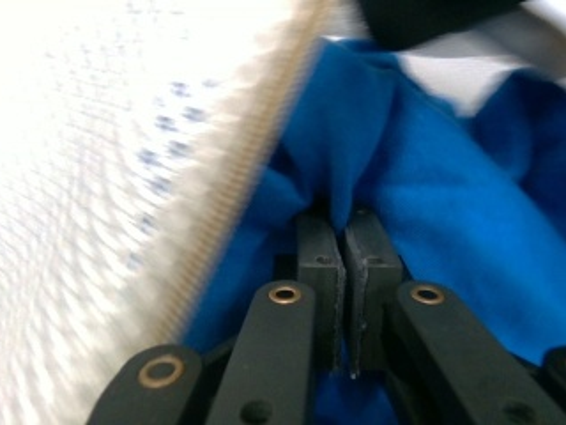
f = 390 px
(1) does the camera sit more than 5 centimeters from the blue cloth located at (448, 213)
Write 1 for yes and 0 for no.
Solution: 1
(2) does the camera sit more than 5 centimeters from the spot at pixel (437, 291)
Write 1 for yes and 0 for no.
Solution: 1
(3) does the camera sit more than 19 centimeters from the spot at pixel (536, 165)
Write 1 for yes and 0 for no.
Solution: 0
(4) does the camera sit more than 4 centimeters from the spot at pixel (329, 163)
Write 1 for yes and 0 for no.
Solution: 1
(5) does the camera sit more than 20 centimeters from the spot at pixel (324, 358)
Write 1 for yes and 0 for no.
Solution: 0
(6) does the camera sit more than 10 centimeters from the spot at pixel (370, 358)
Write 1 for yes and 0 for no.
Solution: 0
